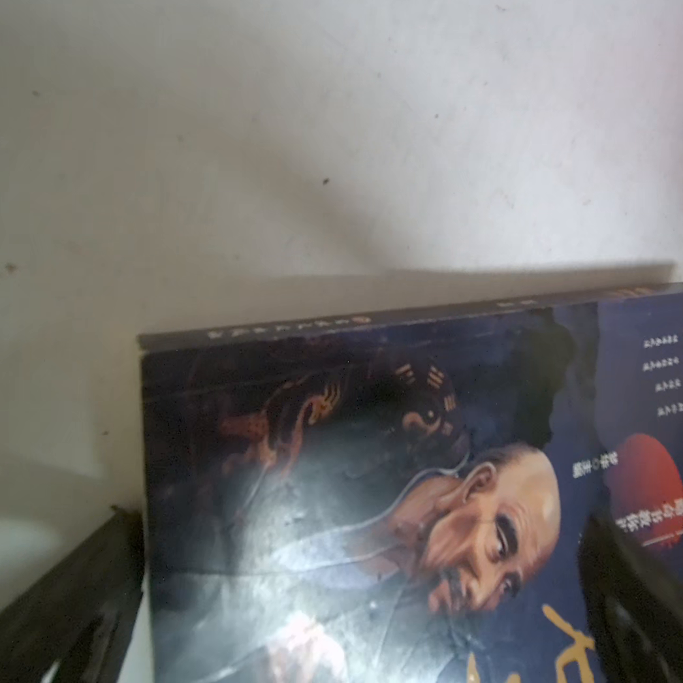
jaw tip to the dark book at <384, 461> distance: 0.9 in
